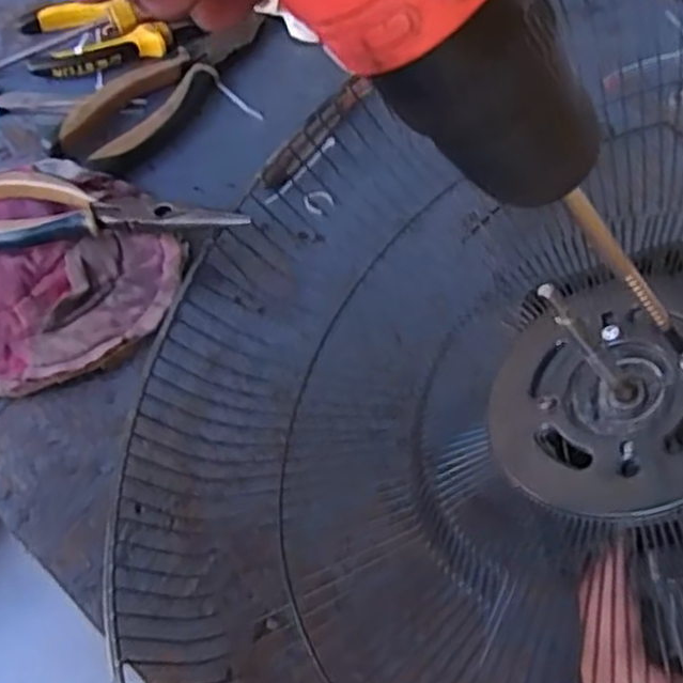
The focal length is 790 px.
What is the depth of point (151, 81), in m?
0.56
